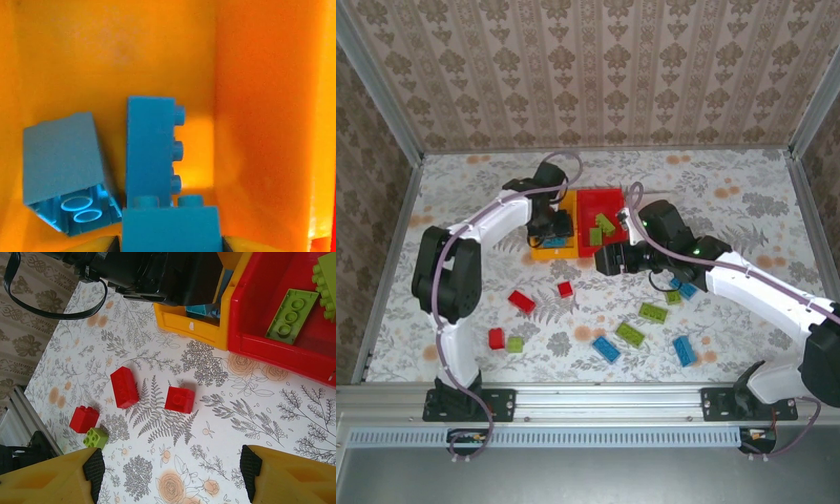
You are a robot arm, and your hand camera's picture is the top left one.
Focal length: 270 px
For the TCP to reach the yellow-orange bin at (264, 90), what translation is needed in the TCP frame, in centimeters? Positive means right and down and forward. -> +3.3, -5.1, +2.3
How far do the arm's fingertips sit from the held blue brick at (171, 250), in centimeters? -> 1.3
